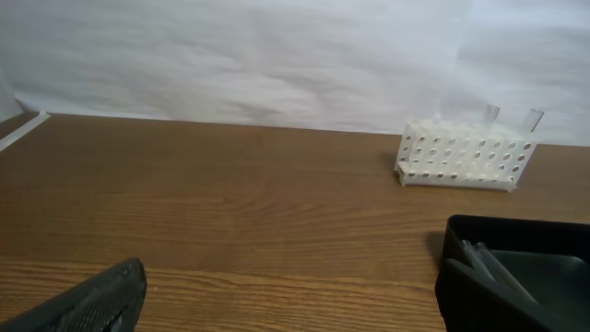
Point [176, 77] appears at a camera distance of 591mm.
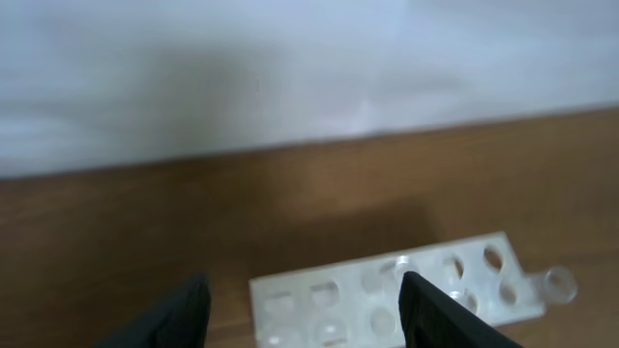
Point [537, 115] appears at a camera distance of 390mm.
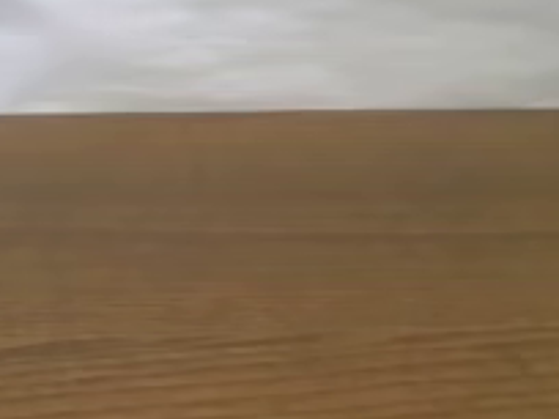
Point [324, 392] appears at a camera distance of 374mm.
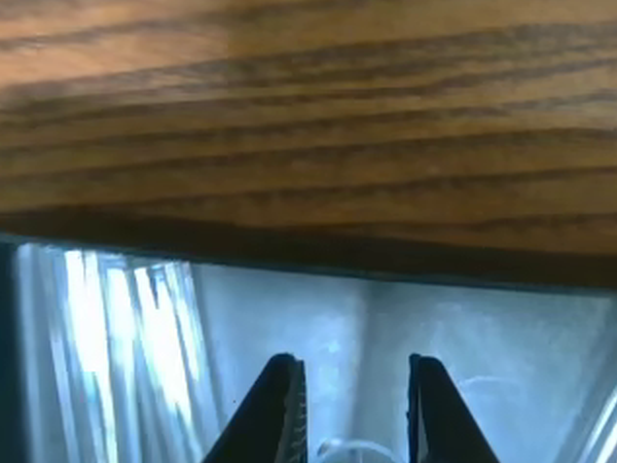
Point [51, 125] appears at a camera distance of 159mm.
